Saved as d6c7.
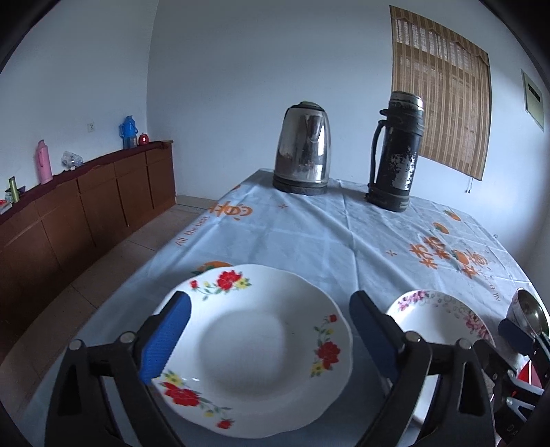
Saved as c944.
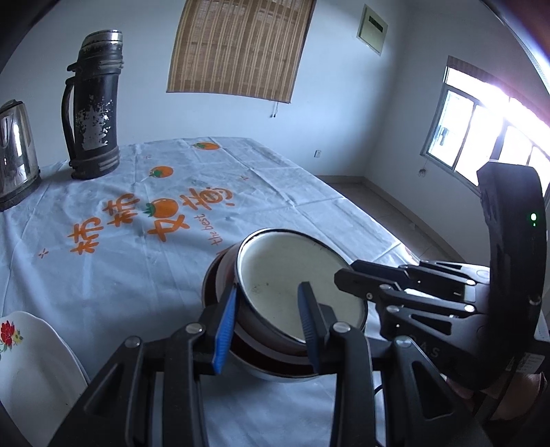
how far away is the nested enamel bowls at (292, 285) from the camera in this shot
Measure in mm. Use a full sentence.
The nested enamel bowls at (292, 285) appear at a camera distance of 171 mm.
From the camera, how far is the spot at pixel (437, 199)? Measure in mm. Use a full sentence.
The camera is separated from the spot at pixel (437, 199) by 2235 mm.
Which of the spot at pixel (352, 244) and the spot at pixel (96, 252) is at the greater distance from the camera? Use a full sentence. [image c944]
Checking the spot at pixel (352, 244) against the spot at pixel (96, 252), the farther from the camera turns out to be the spot at pixel (352, 244).
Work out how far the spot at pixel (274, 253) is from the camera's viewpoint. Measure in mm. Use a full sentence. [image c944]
The spot at pixel (274, 253) has a depth from the camera of 170 mm.
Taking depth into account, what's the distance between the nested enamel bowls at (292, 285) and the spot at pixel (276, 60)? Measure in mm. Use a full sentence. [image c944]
In the real scene, the nested enamel bowls at (292, 285) and the spot at pixel (276, 60) are separated by 2060 mm, point to point.
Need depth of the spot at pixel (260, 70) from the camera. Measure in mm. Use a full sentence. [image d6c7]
The camera is separated from the spot at pixel (260, 70) by 1428 mm.
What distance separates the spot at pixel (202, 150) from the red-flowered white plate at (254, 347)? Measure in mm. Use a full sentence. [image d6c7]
The estimated distance from the red-flowered white plate at (254, 347) to the spot at pixel (202, 150) is 2153 mm.
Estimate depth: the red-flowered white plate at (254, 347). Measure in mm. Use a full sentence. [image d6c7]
Judging by eye, the red-flowered white plate at (254, 347) is 175 mm from the camera.
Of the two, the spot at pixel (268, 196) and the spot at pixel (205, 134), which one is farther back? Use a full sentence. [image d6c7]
Checking the spot at pixel (268, 196) against the spot at pixel (205, 134), the farther from the camera turns out to be the spot at pixel (205, 134).
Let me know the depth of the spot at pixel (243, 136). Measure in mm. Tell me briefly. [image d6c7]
The spot at pixel (243, 136) sits 1791 mm from the camera.
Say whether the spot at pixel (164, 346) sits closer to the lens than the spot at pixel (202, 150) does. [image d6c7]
Yep
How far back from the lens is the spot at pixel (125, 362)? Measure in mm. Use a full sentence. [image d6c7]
The spot at pixel (125, 362) lies at roughly 50 mm from the camera.
